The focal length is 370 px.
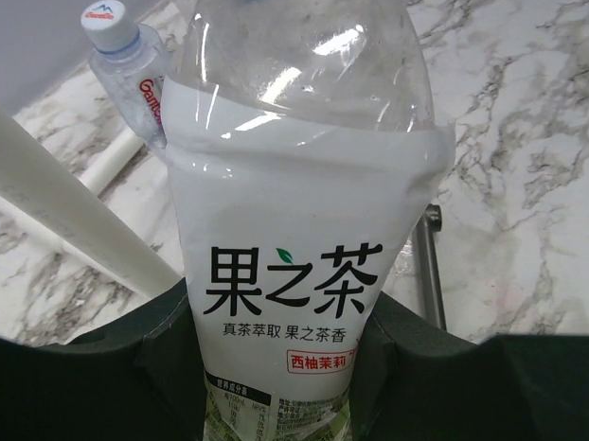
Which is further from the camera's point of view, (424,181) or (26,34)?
(26,34)

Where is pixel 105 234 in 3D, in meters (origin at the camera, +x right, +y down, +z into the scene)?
(-0.095, 0.007, 0.187)

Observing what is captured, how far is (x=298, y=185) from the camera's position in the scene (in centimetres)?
7.5

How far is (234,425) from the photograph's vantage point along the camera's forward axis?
4.25 inches

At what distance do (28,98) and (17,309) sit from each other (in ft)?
1.067

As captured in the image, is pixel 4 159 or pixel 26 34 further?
pixel 26 34

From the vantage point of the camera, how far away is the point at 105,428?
0.061m

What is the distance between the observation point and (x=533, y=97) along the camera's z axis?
15.24 inches

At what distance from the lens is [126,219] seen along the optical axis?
390 millimetres

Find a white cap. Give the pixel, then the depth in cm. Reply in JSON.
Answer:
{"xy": [110, 26], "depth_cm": 24.5}

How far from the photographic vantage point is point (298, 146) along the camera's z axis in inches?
2.83

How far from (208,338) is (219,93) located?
6.0cm

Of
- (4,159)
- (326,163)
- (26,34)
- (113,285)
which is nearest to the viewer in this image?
(326,163)

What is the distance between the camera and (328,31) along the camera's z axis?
8.1 cm

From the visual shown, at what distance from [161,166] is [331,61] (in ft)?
1.232

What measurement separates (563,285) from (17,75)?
67.4 centimetres

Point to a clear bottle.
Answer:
(294,200)

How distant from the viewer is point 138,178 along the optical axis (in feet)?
1.363

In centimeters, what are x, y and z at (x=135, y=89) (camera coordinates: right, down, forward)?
(-11.8, -9.8, 27.6)
